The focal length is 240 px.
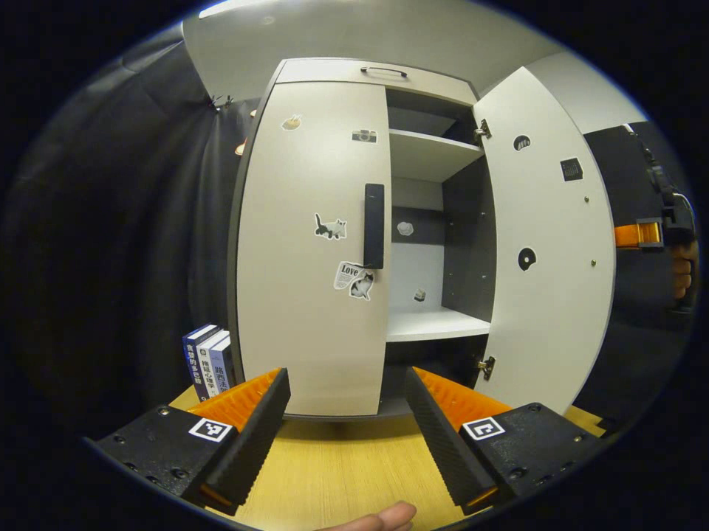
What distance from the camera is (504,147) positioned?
33.2 cm

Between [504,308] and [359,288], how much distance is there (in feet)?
0.922

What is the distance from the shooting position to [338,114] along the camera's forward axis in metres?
0.353

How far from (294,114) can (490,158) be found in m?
0.402

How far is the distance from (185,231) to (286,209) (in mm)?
616

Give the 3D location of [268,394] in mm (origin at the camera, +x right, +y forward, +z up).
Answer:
(-45, 101, -78)

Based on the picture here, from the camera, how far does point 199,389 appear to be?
1.315 ft

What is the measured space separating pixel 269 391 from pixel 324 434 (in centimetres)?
49.3

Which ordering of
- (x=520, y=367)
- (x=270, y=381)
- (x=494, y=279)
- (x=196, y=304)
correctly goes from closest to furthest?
(x=270, y=381) < (x=520, y=367) < (x=494, y=279) < (x=196, y=304)

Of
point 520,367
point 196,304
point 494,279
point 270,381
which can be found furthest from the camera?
point 196,304

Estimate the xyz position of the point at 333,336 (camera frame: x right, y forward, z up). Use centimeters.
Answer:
(-3.3, 35.8, -12.8)

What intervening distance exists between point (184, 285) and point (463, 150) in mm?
971

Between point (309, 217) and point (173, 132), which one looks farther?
point (173, 132)

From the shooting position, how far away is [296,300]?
1.148ft

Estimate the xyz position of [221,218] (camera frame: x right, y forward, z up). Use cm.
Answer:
(-47.6, 74.1, 19.5)

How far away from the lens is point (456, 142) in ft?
1.362

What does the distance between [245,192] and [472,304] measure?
1.808 feet

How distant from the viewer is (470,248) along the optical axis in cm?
53.5

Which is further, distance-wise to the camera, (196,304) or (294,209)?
(196,304)

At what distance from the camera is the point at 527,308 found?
1.018 ft

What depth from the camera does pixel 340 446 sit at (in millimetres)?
382

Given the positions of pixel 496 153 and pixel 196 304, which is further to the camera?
pixel 196 304

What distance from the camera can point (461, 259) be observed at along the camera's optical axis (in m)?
0.580
